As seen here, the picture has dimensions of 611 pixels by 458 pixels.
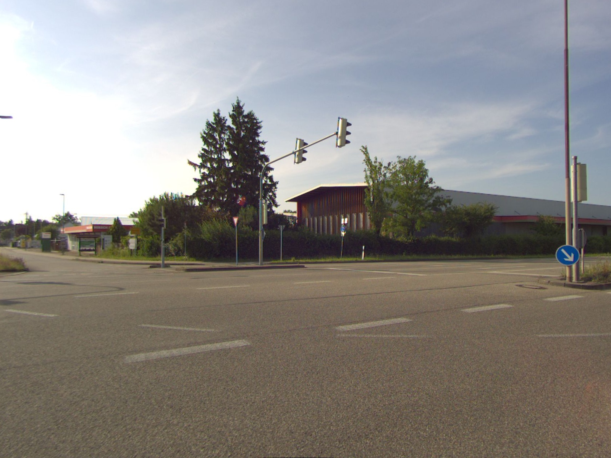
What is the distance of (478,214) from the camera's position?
44.3 metres

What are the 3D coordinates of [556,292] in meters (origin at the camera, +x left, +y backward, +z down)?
(-6.32, -9.55, 1.53)

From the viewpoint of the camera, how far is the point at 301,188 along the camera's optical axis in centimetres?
6525

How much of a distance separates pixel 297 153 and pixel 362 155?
2296 cm

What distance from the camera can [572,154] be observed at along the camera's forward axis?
11837mm

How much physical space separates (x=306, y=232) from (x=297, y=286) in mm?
24530

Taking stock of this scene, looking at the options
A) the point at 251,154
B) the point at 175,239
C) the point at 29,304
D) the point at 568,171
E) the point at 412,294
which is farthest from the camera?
the point at 251,154

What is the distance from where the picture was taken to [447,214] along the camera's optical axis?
42690 millimetres

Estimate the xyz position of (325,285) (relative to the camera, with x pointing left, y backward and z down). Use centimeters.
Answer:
(-55, -1028, 149)

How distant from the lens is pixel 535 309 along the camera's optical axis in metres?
7.39

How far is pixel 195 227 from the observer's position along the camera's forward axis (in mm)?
33400

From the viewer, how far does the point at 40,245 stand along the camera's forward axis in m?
72.8

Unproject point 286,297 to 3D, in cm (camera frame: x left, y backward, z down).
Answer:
(41, -809, 142)

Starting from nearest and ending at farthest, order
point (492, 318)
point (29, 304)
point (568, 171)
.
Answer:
point (492, 318), point (29, 304), point (568, 171)

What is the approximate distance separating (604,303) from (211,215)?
30213 mm

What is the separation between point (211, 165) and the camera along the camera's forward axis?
1523 inches

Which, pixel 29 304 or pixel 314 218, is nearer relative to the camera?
pixel 29 304

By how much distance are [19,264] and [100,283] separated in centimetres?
1242

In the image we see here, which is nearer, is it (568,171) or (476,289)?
(476,289)

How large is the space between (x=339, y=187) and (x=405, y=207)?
2119 cm

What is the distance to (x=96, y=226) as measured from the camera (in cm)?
5471

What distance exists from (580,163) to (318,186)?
52.3 m

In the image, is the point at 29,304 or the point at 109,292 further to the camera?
the point at 109,292
